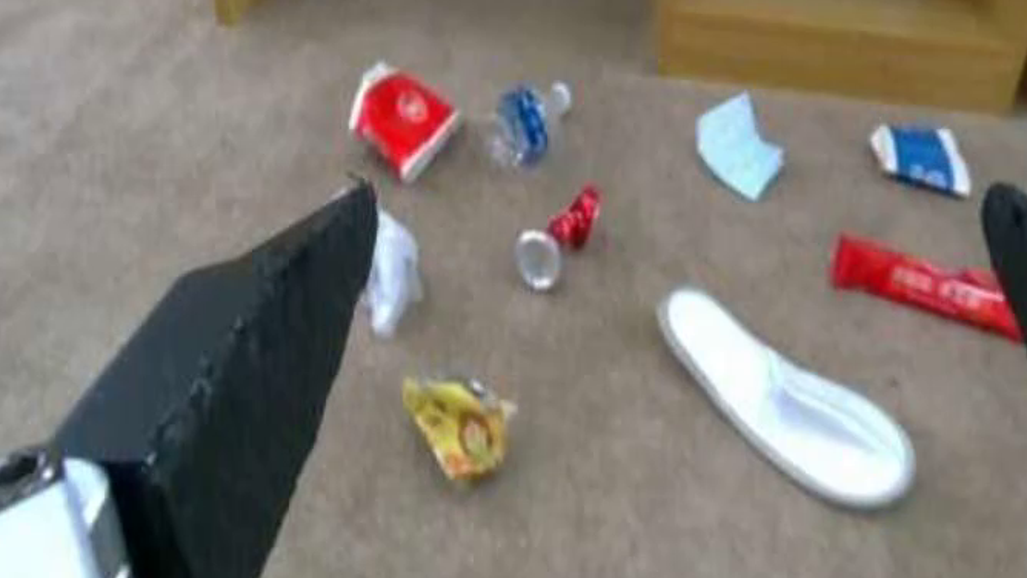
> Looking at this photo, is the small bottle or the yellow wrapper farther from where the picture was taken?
It would be the small bottle.
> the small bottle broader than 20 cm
No.
